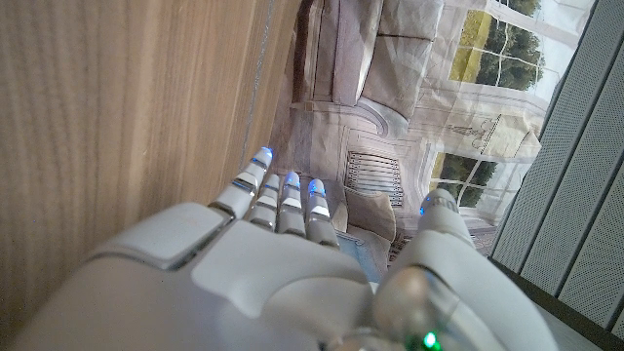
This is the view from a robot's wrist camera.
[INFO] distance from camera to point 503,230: 55.4 inches
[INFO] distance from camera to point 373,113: 25.6 inches
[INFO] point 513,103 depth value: 23.4 inches
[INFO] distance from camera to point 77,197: 4.8 inches
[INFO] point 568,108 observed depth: 47.5 inches
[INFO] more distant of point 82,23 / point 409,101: point 409,101
